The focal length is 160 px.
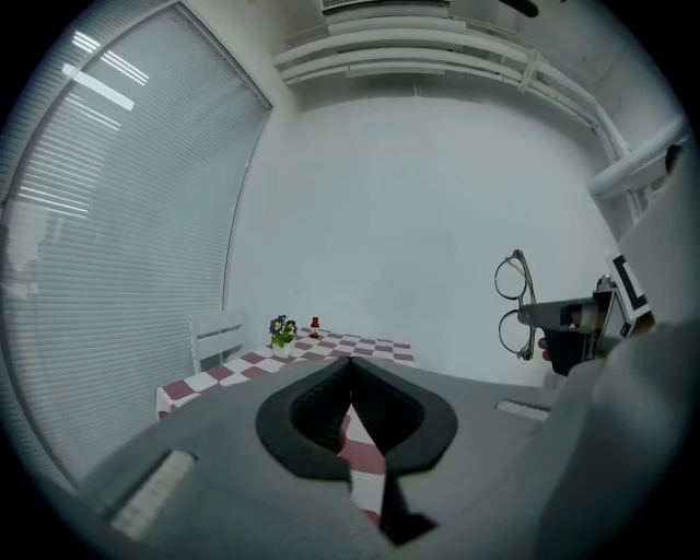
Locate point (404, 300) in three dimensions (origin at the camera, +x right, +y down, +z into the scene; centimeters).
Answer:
(29.1, 11.7, 85.9)

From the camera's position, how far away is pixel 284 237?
40.99 inches

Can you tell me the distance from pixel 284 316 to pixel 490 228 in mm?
1149

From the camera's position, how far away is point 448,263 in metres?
0.812

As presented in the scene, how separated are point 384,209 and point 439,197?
0.334 metres

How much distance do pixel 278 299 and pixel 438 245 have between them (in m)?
1.024

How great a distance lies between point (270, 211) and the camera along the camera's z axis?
3.531ft

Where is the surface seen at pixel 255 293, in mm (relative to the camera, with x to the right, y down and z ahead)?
(-650, 104, 1044)

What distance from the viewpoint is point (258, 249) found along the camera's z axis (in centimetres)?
104.4

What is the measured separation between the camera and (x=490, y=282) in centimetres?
75.2

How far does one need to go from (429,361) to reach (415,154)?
1.263 meters

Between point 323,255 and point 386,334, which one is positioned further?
point 323,255

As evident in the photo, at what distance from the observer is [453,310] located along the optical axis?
31.26 inches

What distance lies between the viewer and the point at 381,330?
878mm

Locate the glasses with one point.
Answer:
[511,278]

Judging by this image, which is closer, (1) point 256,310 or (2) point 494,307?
(2) point 494,307

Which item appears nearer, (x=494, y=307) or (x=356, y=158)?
(x=494, y=307)

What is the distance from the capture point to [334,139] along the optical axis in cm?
102.3
